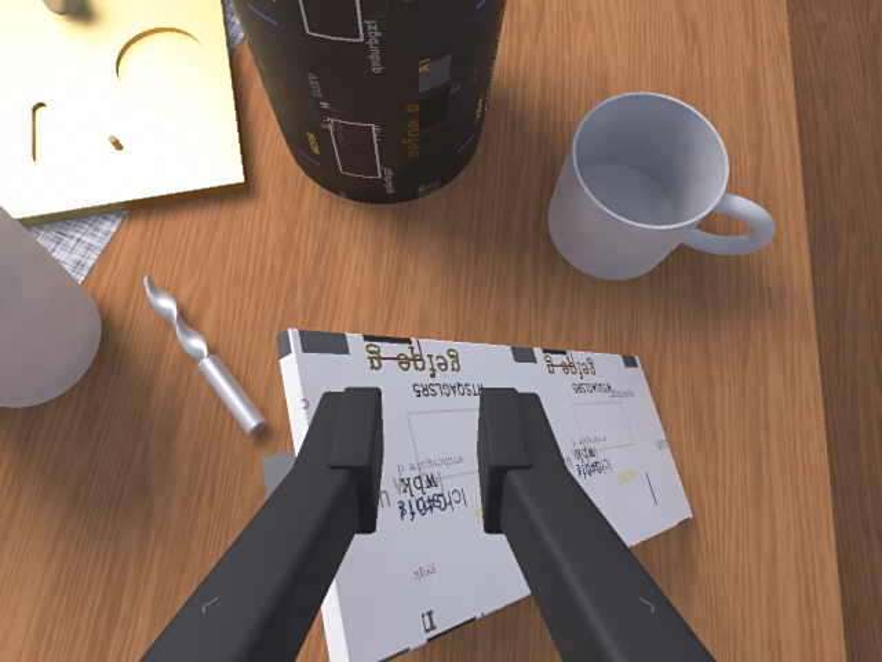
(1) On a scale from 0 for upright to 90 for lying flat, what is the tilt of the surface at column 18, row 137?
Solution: 90°.
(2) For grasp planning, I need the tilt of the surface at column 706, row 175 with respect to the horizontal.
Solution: 90°.
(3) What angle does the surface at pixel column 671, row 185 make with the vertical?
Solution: 2°.
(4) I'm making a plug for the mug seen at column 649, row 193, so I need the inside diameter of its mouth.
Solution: 2.9 inches.
